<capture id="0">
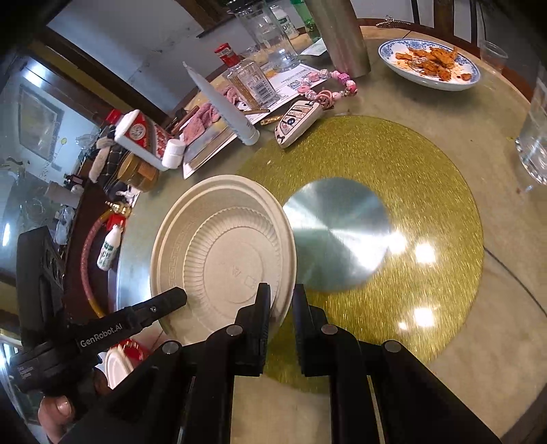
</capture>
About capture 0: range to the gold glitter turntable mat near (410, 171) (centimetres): 18.5
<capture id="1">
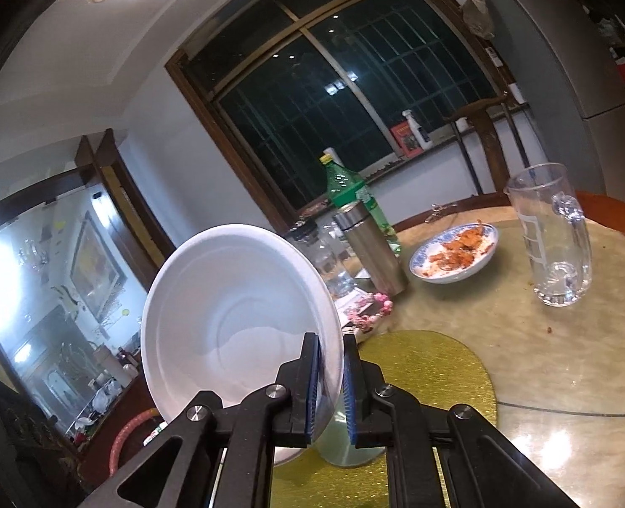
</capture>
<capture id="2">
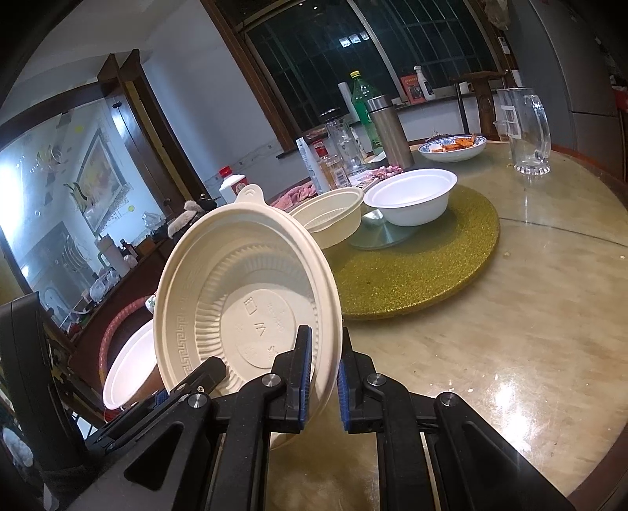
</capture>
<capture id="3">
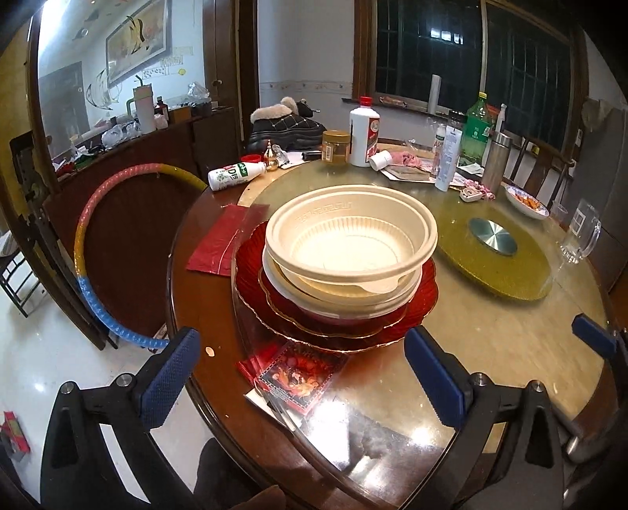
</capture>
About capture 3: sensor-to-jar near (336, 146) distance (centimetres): 53.7
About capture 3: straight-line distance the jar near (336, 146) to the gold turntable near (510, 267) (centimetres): 46.4
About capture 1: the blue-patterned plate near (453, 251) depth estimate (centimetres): 44.3
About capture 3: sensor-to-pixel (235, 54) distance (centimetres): 114.4
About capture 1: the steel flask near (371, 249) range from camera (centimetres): 45.4
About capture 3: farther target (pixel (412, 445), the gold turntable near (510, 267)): gold turntable near (510, 267)
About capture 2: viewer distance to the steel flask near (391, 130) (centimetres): 47.4
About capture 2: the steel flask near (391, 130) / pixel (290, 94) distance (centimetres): 146.6
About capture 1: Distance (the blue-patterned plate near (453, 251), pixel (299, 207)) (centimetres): 144.5
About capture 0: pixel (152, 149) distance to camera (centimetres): 33.5
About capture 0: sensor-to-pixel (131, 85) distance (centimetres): 108.8
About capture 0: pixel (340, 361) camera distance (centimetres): 6.1
